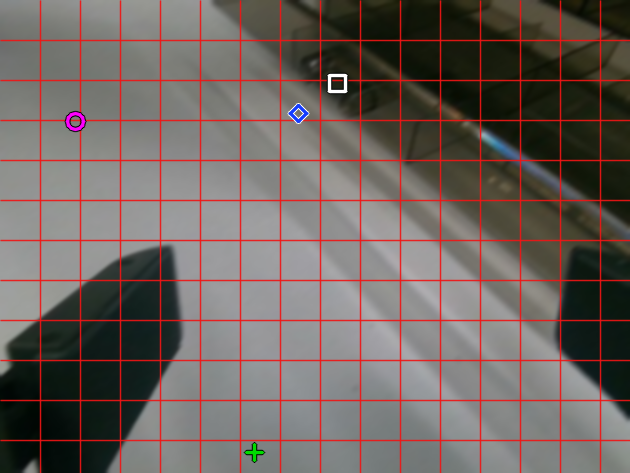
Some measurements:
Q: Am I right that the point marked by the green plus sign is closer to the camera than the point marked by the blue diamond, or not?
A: yes
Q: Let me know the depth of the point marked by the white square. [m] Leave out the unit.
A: 0.152
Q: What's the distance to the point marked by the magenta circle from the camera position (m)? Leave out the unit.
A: 0.197
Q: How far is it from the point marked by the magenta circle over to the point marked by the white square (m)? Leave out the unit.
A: 0.125
